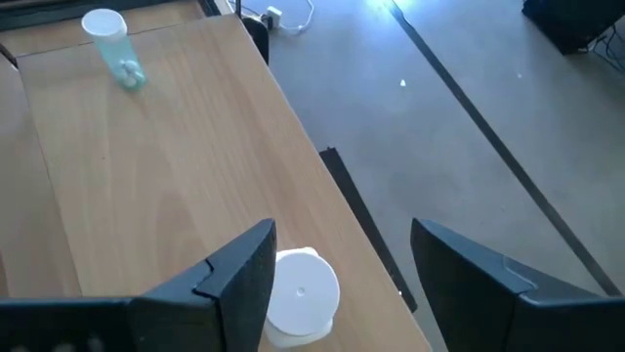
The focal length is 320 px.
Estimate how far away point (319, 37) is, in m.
1.733
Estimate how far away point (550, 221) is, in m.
1.553
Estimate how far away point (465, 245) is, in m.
0.082
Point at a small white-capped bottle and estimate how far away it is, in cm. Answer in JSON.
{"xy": [104, 25], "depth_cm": 21.7}
